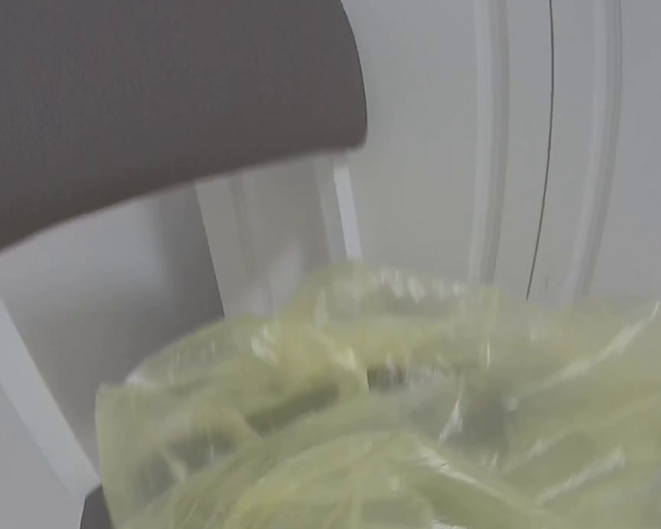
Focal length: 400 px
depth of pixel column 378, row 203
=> 46.8 centimetres.
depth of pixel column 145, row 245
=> 63.9 centimetres.
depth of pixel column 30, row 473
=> 37.5 centimetres.
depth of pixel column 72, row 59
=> 18.7 centimetres.
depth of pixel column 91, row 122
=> 20.1 centimetres.
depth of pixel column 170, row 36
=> 23.4 centimetres.
